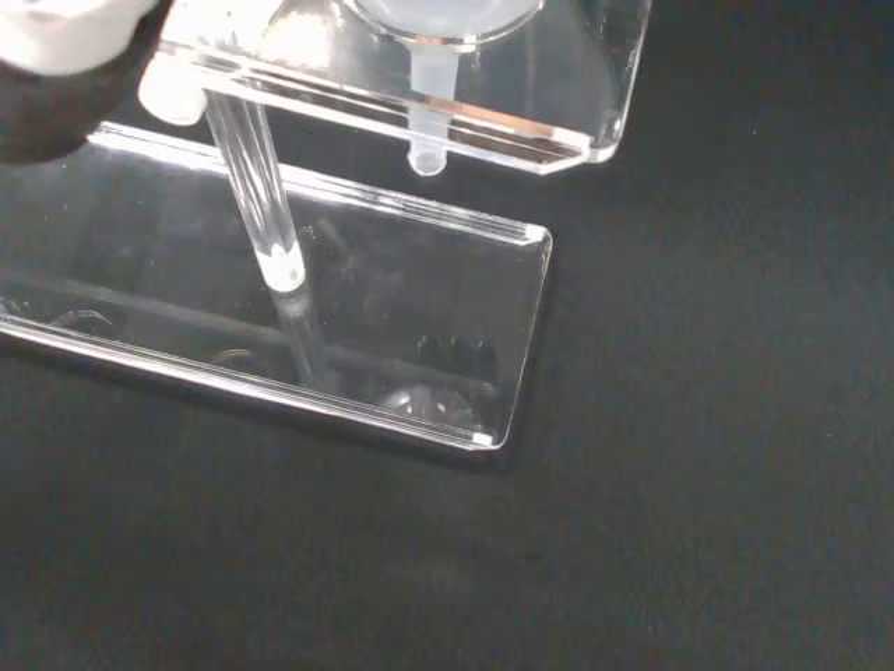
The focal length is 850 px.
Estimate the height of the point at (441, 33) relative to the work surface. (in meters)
0.181 m

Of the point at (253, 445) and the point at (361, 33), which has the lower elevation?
the point at (253, 445)

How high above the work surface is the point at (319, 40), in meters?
0.175 m

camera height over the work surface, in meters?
0.306 m

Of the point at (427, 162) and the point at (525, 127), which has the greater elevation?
the point at (525, 127)

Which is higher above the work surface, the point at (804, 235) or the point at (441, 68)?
the point at (441, 68)

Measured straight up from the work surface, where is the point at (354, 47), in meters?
0.175 m

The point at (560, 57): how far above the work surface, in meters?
0.177 m

